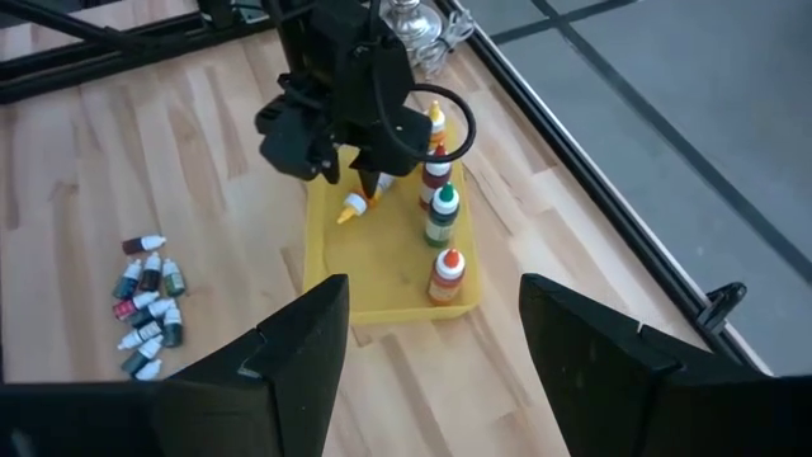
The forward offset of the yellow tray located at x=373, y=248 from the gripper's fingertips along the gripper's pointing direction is 0.381 m.
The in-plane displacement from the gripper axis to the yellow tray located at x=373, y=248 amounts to 0.049 m to the left and 0.155 m down.
